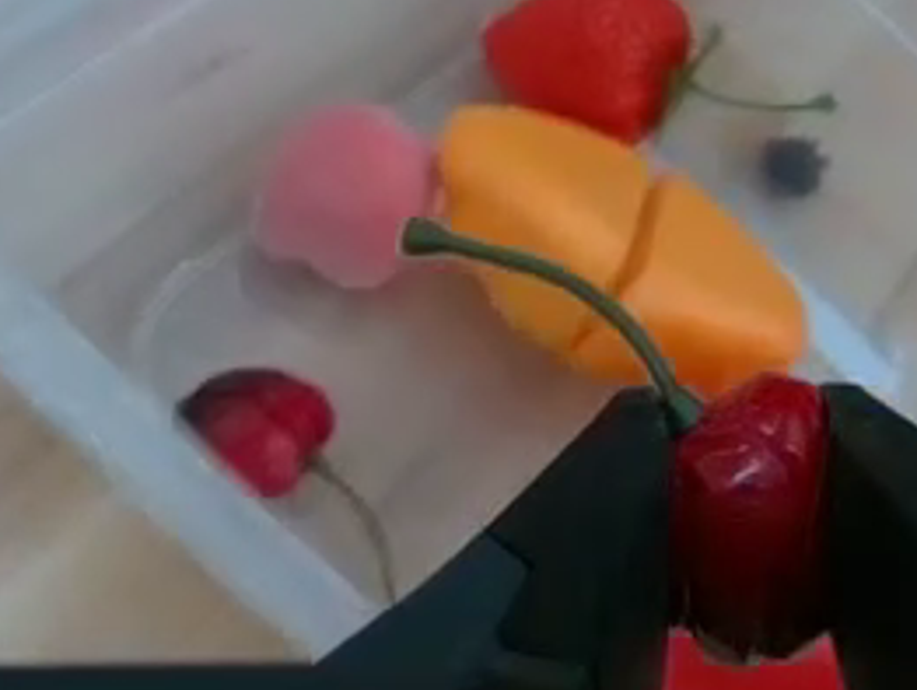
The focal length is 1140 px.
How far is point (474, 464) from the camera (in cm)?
20.5
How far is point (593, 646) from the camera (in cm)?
6.0
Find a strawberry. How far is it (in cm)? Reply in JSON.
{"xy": [586, 50], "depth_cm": 22.3}
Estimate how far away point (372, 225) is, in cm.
19.0
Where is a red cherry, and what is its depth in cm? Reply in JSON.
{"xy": [754, 443], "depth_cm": 9.3}
